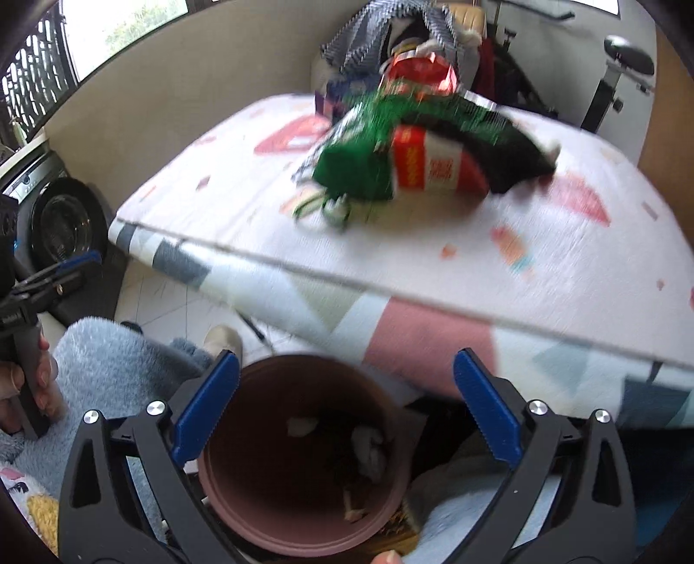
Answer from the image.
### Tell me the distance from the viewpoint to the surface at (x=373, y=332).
14.4 cm

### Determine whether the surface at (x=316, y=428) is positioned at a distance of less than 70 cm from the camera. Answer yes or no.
yes

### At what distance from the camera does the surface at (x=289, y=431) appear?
41.9 cm

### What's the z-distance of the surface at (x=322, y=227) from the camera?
19.3 cm

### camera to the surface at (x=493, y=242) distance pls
15.7 cm

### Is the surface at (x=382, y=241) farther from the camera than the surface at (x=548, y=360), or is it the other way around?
the surface at (x=382, y=241)

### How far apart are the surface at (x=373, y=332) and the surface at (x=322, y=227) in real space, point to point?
9.0 cm

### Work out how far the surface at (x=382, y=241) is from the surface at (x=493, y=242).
7.5 cm

